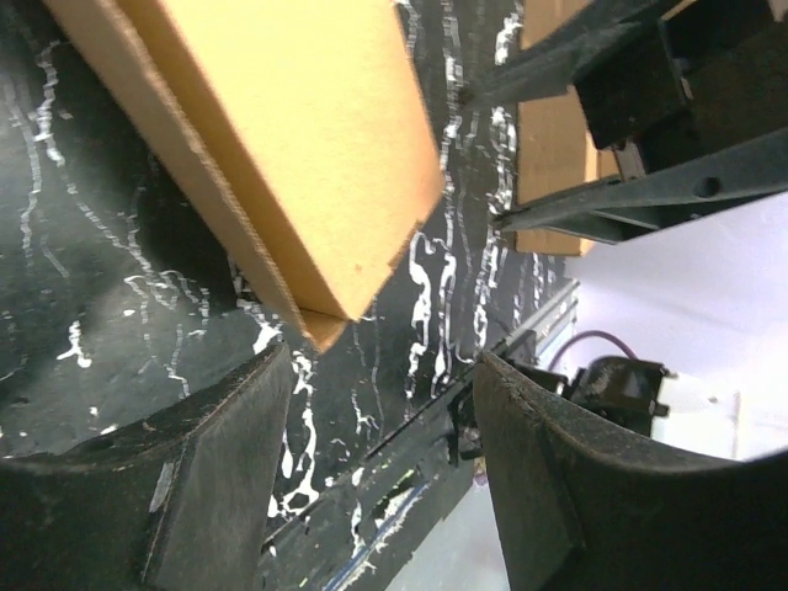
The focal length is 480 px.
> Holding the camera still, in which sideways direction must the box located at 559,159 be moved to be centred in the image?
Left
> If we drive the gripper forward 2.4 cm, do the fingertips go past the point where they'd be even with the cardboard located at 280,111? Write 1 for yes and 0 for no.
0
> Could you check whether the cardboard located at 280,111 is right or left of the gripper in this image?
Left
> In camera depth, does carrying the cardboard located at 280,111 to the box located at 559,159 take it farther from the lens or closer to the lens?
Farther
